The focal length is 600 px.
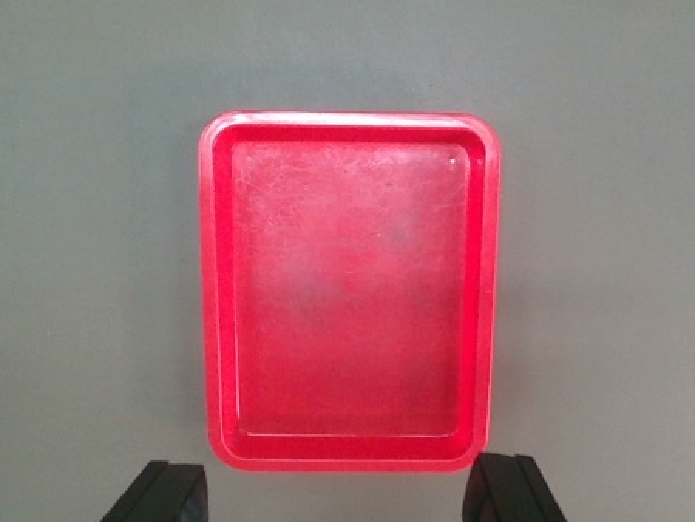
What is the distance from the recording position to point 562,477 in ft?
1.930

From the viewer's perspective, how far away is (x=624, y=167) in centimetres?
54.4

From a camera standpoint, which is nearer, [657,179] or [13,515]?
[657,179]

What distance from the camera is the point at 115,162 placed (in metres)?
0.564

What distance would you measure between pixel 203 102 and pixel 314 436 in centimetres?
33.4

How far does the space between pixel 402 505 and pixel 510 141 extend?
1.232 ft

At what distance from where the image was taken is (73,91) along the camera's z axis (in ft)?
1.828

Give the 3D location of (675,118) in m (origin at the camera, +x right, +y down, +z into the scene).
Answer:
(0.302, -0.132, 0.536)

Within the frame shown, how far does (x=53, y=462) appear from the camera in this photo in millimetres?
608

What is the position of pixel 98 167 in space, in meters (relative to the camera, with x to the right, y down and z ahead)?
(-0.229, -0.086, 0.565)

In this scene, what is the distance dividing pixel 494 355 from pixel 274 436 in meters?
0.232

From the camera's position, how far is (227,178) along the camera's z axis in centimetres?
55.4

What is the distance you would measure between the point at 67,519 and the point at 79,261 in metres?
0.270

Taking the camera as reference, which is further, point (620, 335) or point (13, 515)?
point (13, 515)

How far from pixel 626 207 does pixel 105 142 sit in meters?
0.487

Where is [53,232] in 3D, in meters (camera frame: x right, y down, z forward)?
(-0.276, -0.027, 0.575)

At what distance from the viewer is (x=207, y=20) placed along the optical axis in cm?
54.4

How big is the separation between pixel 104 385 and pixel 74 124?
0.818 feet

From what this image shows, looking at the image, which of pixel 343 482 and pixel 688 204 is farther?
pixel 343 482

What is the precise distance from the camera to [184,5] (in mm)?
543

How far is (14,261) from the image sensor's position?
58.1cm
